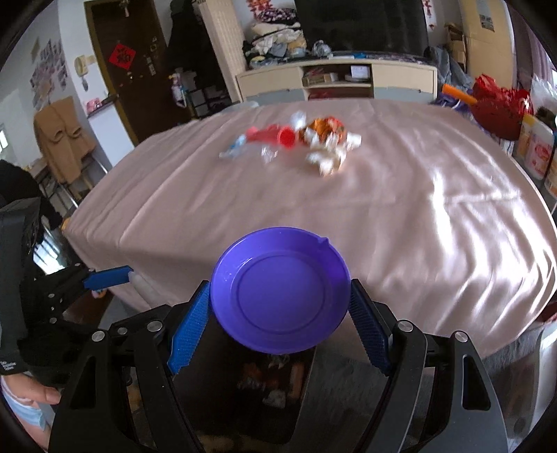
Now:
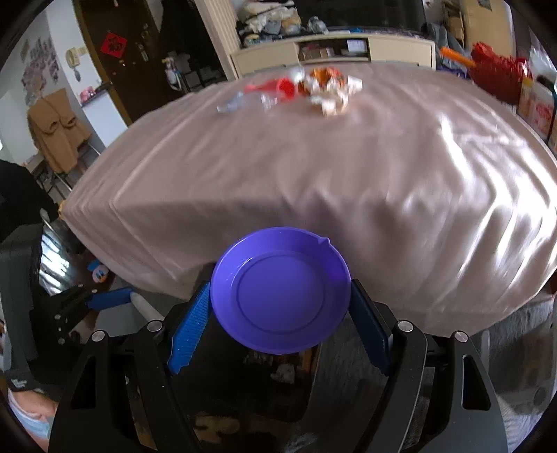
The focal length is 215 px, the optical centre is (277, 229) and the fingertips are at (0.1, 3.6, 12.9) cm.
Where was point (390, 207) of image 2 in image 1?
[370, 286]
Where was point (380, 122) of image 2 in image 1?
[374, 186]
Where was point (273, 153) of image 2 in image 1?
[270, 219]
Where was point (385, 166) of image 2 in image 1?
[371, 244]
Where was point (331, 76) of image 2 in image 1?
[331, 129]
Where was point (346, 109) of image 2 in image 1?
[343, 167]
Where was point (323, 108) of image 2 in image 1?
[320, 169]
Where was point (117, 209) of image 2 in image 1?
[123, 251]
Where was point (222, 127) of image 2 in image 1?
[224, 178]
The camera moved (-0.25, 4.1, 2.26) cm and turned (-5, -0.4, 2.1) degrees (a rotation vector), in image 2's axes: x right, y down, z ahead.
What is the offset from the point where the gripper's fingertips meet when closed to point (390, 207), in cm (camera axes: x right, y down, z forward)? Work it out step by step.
Same point in image 1: (370, 286)
Lens distortion: too large to triangulate
Depth by eye ≈ 12.5 cm
Right of the camera ≈ 7.3 cm
Down from the camera ≈ -1.4 cm
From the fingertips = (right, down, depth) - fingertips = (7.3, -1.4, 12.5) - (0.1, 3.6, 12.9) = (7.2, -5.0, -0.4) cm
If I closed now, would that point be between the fingertips? no
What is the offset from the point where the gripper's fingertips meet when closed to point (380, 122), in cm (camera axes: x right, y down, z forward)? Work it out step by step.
Same point in image 1: (374, 186)
Lens distortion: too large to triangulate
Depth by eye ≈ 17.9 cm
Right of the camera ≈ 10.3 cm
Down from the camera ≈ -10.7 cm
From the fingertips = (right, down, depth) - fingertips = (10.3, -10.7, 17.9) - (0.1, 3.6, 12.9) = (10.2, -14.3, 5.0) cm
If I closed now, would that point be between the fingertips? no
